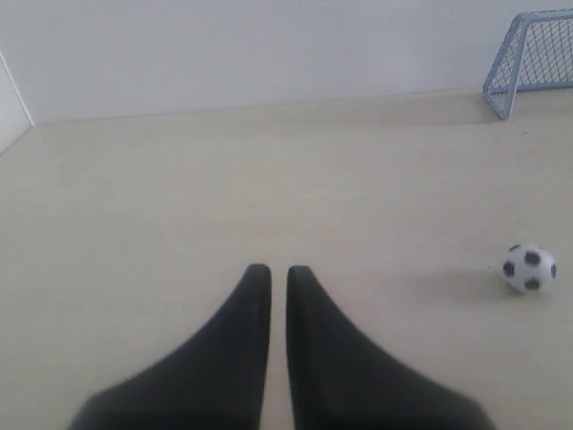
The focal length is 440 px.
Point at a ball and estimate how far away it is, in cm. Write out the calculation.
Position in the image: (529, 268)
Edge pixels: (517, 291), (539, 247)
Span in the image = √((539 − 517)² + (291 − 247)²) = 49 px
Actual span ≈ 3.6 cm
Distance from the camera = focal length × actual span / span in the image = 440 × 3.6 / 49 = 32.3 cm
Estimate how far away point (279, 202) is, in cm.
47.1
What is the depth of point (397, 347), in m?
0.30
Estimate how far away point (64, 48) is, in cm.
67.0
